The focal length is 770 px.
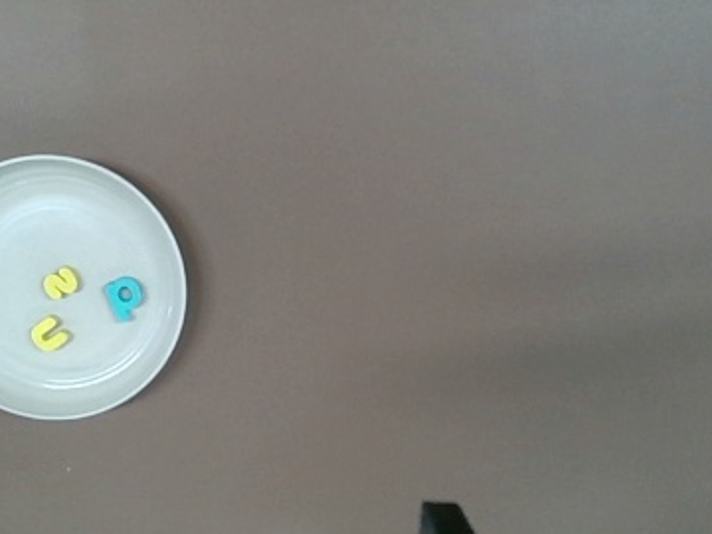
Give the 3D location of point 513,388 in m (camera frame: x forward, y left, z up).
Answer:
(0.623, -0.120, -0.095)

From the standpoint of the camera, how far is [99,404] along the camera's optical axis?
1.842 ft

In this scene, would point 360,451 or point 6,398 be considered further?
point 360,451

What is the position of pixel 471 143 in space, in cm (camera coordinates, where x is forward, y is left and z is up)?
(58.1, -8.4, 9.2)

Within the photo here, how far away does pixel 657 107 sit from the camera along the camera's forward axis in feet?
1.951

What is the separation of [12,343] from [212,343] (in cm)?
15.3

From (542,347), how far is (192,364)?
0.891ft

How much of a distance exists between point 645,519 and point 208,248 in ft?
1.365

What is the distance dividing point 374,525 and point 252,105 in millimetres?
347

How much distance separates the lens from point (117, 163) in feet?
1.794

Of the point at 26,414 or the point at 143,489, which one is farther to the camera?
the point at 143,489

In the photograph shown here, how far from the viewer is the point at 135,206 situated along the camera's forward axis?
53.9cm

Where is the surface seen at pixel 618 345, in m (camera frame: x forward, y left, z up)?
(0.627, -0.201, -0.060)

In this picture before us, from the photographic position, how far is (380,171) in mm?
575

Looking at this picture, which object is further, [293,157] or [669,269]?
[669,269]

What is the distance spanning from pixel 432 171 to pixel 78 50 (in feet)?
0.900

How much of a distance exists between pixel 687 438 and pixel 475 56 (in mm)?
347

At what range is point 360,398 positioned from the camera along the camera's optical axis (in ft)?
1.994

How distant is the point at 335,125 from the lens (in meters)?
0.564

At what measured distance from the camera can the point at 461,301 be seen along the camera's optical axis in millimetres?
603

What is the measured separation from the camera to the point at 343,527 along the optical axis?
627mm
